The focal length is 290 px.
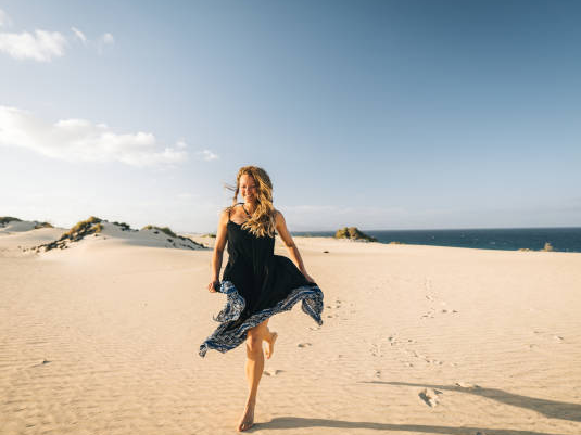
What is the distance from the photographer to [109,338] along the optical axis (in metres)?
5.61

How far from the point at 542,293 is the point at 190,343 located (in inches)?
387

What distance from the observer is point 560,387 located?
12.5 feet

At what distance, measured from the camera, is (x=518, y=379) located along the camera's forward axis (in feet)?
13.3

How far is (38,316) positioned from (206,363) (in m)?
5.20

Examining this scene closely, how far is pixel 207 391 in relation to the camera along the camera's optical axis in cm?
372

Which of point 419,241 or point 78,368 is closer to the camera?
point 78,368

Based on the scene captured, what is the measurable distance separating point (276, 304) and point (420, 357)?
128 inches

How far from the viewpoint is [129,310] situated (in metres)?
7.68

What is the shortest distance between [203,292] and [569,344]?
9.11m

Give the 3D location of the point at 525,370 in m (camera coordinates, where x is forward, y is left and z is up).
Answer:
(4.29, -3.38, -2.22)

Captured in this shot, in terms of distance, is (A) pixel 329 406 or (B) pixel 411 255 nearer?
(A) pixel 329 406

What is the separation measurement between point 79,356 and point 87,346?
1.57 ft

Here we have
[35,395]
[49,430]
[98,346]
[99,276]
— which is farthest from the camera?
[99,276]

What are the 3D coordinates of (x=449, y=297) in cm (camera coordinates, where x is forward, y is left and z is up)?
(865, -464, -237)

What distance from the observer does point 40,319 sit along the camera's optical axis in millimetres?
6519

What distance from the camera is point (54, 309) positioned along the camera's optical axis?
7.37m

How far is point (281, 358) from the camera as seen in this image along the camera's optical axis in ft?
15.8

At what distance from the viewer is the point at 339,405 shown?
11.2 feet

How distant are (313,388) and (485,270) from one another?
38.2 ft

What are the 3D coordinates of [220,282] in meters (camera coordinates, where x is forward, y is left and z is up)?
(2.99, 0.73, -0.69)

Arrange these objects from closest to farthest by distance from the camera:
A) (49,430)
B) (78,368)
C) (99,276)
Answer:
1. (49,430)
2. (78,368)
3. (99,276)

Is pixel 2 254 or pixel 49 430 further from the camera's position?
pixel 2 254
